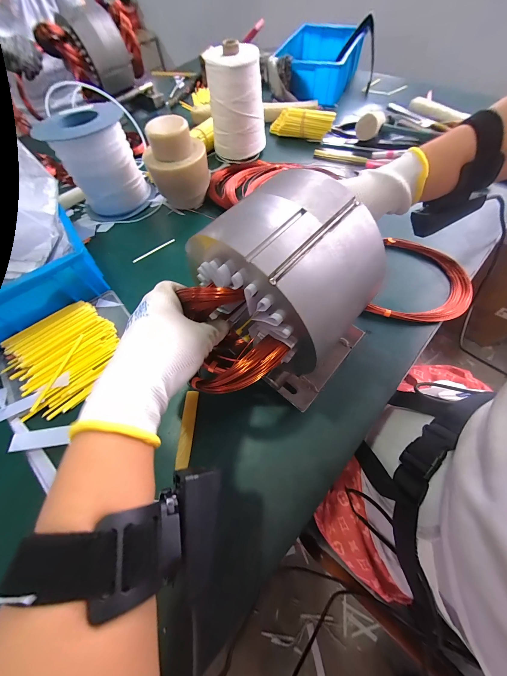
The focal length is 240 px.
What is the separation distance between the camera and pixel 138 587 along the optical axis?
104 mm

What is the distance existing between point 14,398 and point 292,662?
42.09 inches

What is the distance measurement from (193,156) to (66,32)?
0.56m

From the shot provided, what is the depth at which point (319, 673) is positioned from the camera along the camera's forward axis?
0.69 m

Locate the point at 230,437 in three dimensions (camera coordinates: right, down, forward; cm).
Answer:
(-2.7, 11.7, 28.4)

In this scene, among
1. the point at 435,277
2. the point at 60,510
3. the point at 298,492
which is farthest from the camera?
the point at 435,277

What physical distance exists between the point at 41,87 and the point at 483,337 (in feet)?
6.53

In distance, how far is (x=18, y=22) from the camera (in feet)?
2.35

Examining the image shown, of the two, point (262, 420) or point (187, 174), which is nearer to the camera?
point (262, 420)

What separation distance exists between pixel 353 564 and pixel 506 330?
1.23 meters

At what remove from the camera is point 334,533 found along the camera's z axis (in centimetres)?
36.4

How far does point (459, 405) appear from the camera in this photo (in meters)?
0.29

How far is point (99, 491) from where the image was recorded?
113 mm

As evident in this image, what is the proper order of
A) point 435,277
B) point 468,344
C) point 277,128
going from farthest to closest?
1. point 468,344
2. point 277,128
3. point 435,277

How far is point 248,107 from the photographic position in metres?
0.48

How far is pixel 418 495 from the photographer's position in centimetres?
26.6

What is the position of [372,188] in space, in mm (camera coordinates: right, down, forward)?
(118, -148, 239)

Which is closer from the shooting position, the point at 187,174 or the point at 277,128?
the point at 187,174

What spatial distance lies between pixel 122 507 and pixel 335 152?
722mm

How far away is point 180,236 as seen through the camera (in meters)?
0.46

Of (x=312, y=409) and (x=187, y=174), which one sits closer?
(x=312, y=409)

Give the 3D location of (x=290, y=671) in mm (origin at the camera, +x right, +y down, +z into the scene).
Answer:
(107, 981, 708)

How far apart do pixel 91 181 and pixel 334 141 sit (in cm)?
55.3
